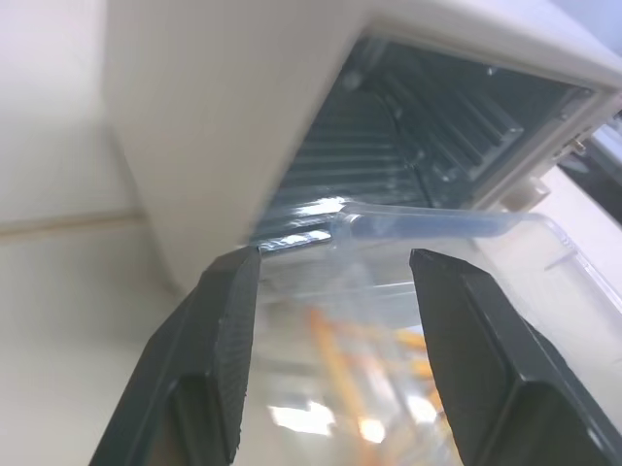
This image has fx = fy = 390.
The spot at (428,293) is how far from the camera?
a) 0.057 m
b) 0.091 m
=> b
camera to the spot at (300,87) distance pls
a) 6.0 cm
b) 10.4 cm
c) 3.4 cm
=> b
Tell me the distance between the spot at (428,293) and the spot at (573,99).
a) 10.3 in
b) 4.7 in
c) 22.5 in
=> a
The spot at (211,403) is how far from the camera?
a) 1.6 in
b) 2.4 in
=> b
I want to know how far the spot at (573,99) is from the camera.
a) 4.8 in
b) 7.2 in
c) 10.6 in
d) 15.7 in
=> c
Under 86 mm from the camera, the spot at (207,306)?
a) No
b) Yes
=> b
